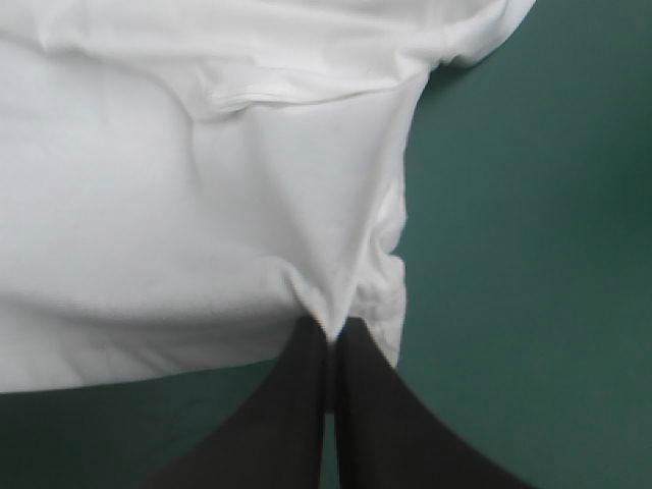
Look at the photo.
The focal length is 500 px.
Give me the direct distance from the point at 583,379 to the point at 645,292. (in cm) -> ~8.5 cm
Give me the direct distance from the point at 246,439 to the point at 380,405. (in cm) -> ~2.3 cm
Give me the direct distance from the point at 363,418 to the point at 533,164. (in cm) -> ~36.0 cm
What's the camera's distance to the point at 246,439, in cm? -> Approximately 7.0 cm.
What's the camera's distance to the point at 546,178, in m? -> I'd say 0.393 m.
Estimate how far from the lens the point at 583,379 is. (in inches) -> That's 14.7 in.
